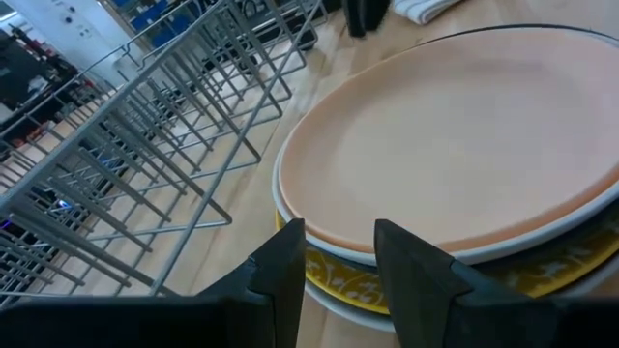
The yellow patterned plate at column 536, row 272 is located 0.082 meters from the end effector's fingertips.
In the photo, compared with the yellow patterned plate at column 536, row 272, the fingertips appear higher.
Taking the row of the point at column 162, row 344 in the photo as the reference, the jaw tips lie above it.
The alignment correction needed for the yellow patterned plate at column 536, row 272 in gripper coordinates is 0.079 meters to the right and 0.023 meters down.
